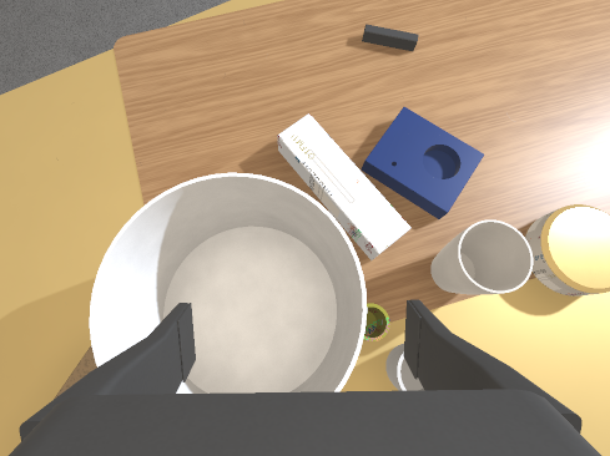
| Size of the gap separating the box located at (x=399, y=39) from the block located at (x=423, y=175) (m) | 0.09 |
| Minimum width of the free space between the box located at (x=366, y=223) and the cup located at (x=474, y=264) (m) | 0.03 |
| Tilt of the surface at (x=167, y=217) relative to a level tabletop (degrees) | 90 |
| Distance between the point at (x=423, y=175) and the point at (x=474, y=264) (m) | 0.10 |
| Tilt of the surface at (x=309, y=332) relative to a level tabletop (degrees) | 0 |
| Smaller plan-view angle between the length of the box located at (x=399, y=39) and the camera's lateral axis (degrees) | 13 |
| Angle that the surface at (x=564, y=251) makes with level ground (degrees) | 0 |
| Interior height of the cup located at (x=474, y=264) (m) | 0.08 |
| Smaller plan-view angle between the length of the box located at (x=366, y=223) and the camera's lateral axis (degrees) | 52 |
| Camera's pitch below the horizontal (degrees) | 75 |
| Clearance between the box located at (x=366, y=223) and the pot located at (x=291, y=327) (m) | 0.04 |
